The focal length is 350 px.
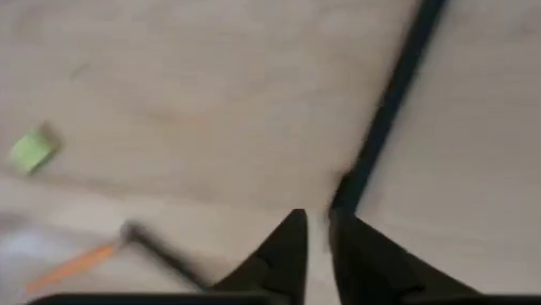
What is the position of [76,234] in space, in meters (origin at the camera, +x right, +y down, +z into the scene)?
(-0.156, 0.066, 0.279)

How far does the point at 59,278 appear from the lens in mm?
315

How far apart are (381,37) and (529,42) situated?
56 millimetres

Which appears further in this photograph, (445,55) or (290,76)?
(290,76)

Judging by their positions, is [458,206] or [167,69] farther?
[167,69]

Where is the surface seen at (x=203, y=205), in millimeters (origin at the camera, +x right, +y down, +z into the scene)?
(-42, 34, 220)

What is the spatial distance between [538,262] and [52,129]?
29.9 cm

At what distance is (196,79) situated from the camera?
7.34 inches

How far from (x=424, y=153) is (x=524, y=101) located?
0.04 metres

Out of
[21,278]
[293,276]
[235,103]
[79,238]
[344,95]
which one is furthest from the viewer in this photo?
[21,278]

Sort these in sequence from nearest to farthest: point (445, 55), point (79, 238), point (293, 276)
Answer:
point (293, 276)
point (445, 55)
point (79, 238)

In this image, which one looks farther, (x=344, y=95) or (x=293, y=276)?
(x=344, y=95)

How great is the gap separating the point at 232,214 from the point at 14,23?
17.4cm

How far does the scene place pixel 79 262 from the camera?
0.964 feet

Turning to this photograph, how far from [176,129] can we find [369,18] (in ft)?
0.40

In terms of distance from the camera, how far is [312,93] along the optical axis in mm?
168

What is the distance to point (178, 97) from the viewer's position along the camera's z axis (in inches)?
7.66

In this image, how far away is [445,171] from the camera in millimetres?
160

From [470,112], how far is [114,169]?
0.697 feet

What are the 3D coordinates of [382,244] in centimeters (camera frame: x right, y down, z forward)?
(2.5, 2.1, 7.6)

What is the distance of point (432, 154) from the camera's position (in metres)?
0.16

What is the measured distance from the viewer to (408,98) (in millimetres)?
153

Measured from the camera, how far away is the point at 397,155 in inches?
6.49
